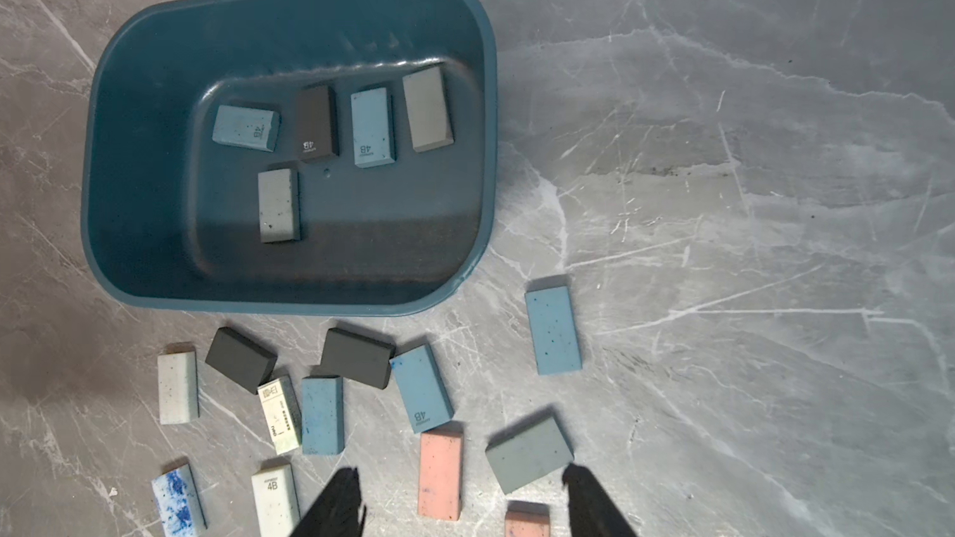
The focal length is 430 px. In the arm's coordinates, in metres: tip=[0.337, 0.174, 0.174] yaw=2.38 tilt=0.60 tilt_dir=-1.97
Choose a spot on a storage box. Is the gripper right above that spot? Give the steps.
Storage box: pixel (290, 306)
Where the gripper would land: (530, 368)
Error right in the image ≈ -0.113 m
Error up in the image ≈ 0.035 m
Image right, in the arm's axes = (cos(yaw), sin(yaw)) = (cos(2.38), sin(2.38)) = (-0.724, 0.690)
Image up, in the arm's axes = (-sin(yaw), cos(yaw)) = (-0.690, -0.724)
Move = error right × image right + error up × image up = -0.113 × (-0.724, 0.690) + 0.035 × (-0.690, -0.724) = (0.058, -0.103) m
New position = tip + move = (0.337, 0.174) + (0.058, -0.103) = (0.395, 0.071) m
Distance to move = √(0.058² + (-0.103)²) = 0.118 m
Lined up (within 0.02 m)? 0.118 ≥ 0.02, so no
